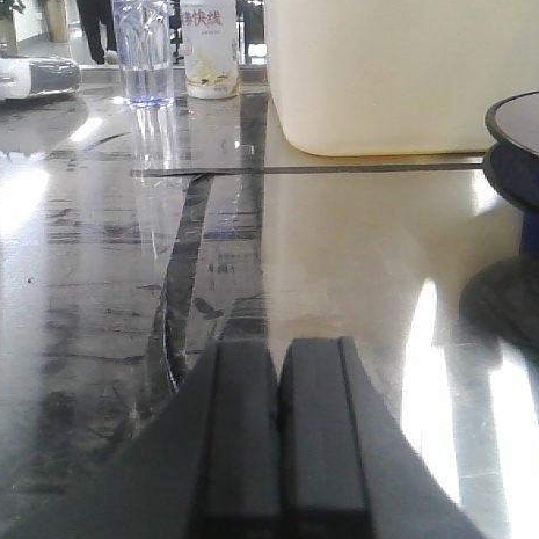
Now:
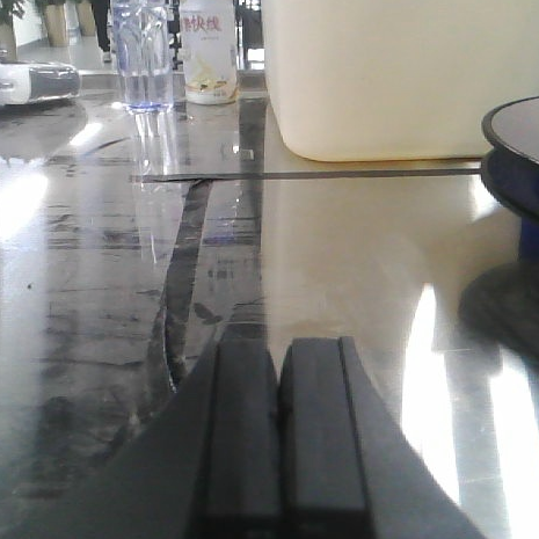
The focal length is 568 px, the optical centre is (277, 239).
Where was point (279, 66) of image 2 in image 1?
[282, 62]
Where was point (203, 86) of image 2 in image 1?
[204, 80]
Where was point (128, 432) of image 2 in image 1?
[128, 427]
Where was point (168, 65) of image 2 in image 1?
[169, 60]
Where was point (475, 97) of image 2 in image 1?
[478, 92]
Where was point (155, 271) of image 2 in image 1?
[156, 266]
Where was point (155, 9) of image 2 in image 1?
[157, 4]
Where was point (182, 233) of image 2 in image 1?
[183, 228]
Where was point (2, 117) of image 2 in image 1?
[3, 111]
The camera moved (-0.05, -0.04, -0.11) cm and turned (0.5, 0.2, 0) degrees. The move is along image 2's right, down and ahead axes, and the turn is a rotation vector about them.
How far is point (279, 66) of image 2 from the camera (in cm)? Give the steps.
In image 1: (282, 62)
Lens distortion: small
With the camera's turn undone = (282, 62) rotated by (-0.5, -0.2, 0) degrees = (280, 67)
Parallax in x = 280 − 279 = 1 px, too small to triangulate
Depth by eye ≈ 47.6 cm
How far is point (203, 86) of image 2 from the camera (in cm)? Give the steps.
In image 1: (204, 80)
Lens distortion: small
With the camera's turn undone = (204, 80) rotated by (-0.5, -0.2, 0) degrees = (202, 85)
Parallax in x = 202 − 203 = -1 px, too small to triangulate
Depth by eye ≈ 67.2 cm
